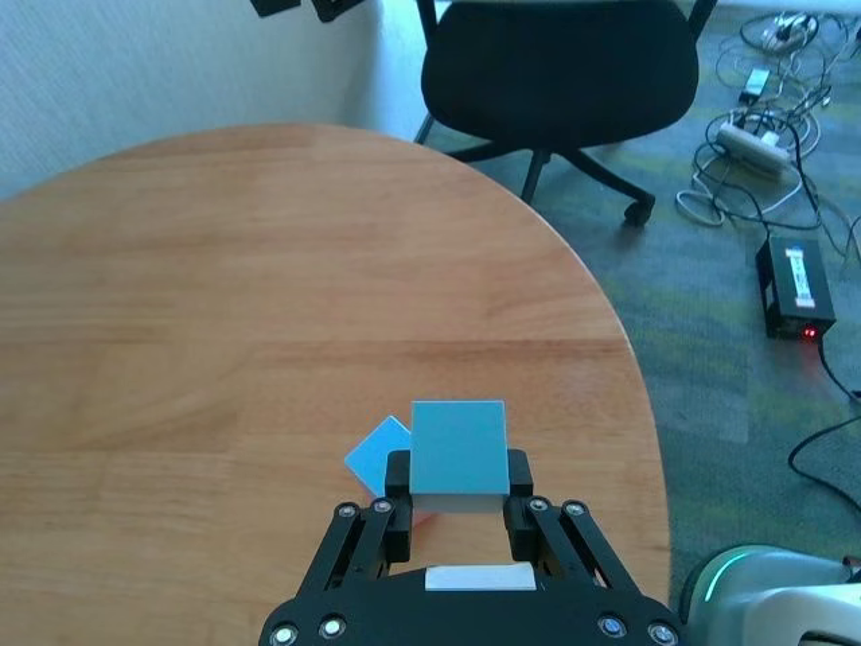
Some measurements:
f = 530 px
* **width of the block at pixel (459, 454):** 3.0 cm
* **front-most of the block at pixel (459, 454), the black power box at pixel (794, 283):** the block
